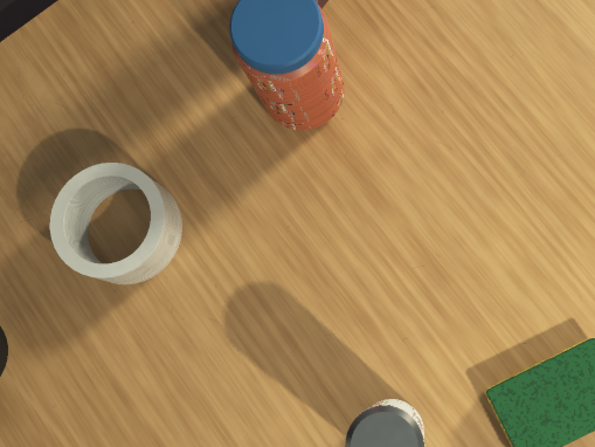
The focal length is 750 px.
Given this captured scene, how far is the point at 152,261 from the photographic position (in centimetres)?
65.1

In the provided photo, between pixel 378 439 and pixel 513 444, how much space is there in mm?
148

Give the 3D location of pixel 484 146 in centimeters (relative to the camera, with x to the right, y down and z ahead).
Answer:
(16.6, -6.8, 65.7)

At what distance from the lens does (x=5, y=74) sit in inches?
29.41

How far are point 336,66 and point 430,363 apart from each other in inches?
10.28

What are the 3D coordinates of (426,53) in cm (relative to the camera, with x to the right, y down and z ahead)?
(11.8, -15.7, 68.3)

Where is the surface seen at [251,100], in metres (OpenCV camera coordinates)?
(-0.042, -0.114, 0.701)

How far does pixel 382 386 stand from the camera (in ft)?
2.071

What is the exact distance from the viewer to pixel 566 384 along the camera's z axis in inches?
22.93

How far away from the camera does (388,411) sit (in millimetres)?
498

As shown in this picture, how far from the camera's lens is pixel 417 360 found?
63.0 centimetres

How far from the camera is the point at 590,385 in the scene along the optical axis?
0.579 metres

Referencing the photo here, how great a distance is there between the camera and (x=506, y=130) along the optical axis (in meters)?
0.656

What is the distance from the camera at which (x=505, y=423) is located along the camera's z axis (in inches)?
23.02
